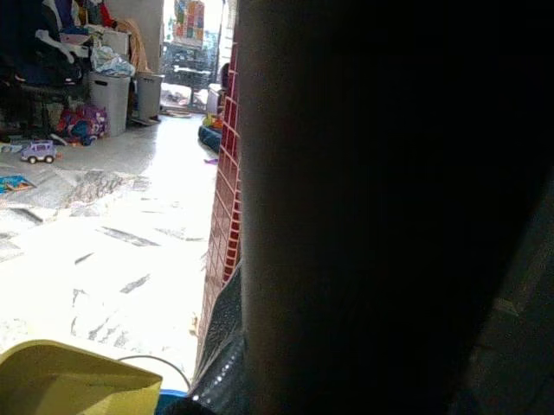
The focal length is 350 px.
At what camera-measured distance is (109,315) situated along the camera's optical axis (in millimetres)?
1112

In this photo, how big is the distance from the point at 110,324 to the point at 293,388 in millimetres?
1179

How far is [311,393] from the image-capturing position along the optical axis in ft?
0.240

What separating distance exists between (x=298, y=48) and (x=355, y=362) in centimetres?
5.8

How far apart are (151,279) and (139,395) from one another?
2.507 feet

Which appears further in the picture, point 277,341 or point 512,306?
point 512,306

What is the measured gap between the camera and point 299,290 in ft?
0.225

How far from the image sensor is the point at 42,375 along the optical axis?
1.737ft

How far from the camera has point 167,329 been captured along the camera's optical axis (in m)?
1.097

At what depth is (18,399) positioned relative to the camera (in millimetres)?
510

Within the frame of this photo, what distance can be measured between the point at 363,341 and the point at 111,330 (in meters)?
1.170

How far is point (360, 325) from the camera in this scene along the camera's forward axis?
67mm

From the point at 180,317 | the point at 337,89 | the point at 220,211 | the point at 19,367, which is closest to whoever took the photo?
the point at 337,89

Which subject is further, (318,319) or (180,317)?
(180,317)

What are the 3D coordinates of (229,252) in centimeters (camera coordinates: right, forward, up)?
(-8.2, 60.7, -8.4)

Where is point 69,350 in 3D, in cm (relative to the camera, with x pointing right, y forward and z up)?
(-30.4, 51.7, -21.6)

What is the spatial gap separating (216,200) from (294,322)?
2.044ft

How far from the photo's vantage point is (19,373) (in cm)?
49.4

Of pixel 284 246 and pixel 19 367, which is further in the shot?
pixel 19 367

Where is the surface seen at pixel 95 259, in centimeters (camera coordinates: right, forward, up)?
(-70.0, 135.8, -21.8)

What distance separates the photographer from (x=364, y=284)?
0.064m

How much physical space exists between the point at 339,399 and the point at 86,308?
1255 mm

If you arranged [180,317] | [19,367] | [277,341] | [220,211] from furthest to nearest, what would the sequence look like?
[180,317] > [220,211] > [19,367] > [277,341]
